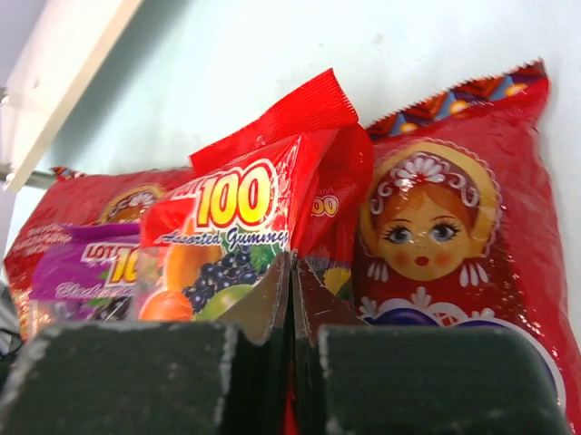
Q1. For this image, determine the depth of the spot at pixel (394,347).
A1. I'd say 3.3 cm.

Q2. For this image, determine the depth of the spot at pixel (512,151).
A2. I'd say 15.6 cm.

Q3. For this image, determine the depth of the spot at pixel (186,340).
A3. I'd say 3.3 cm.

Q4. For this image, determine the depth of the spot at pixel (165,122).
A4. I'd say 38.7 cm.

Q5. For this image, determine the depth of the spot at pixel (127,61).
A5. I'd say 46.1 cm.

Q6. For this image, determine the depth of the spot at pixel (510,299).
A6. I'd say 13.9 cm.

